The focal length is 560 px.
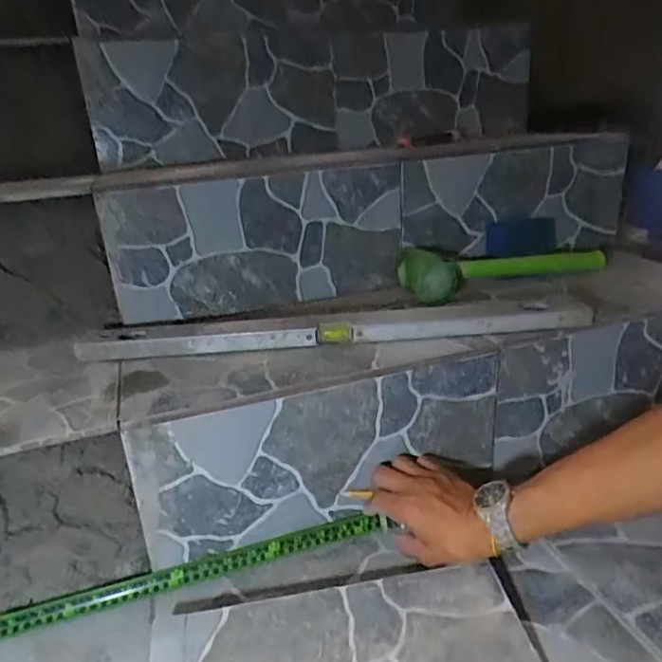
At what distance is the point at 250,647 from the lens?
47.0 cm

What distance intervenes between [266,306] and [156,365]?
195 mm

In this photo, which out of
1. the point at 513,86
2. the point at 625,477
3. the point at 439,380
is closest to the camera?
the point at 625,477

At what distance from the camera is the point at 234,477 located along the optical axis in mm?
562

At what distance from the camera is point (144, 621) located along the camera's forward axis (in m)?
0.528

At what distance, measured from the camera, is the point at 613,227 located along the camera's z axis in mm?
900

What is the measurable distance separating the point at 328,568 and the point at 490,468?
0.741 ft

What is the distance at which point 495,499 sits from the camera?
0.519m

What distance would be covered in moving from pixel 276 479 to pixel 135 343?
22.0cm

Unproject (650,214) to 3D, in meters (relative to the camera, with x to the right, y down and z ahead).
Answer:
(0.613, -0.223, 1.068)

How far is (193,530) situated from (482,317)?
1.260ft

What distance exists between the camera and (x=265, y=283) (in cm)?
74.8

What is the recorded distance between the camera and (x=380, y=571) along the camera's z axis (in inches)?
22.63

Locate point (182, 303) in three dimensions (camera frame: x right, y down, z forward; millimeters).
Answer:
(-195, -35, 729)

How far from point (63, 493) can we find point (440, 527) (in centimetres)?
36.6

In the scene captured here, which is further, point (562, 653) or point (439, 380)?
point (439, 380)

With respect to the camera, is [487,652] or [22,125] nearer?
[487,652]

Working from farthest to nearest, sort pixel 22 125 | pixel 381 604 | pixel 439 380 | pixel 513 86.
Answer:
pixel 513 86 > pixel 22 125 > pixel 439 380 > pixel 381 604

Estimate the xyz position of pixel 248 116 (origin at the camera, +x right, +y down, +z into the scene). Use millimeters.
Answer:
(-135, -354, 916)

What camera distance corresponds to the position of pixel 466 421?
2.077ft

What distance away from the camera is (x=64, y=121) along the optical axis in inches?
32.80

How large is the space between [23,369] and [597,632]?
2.113ft
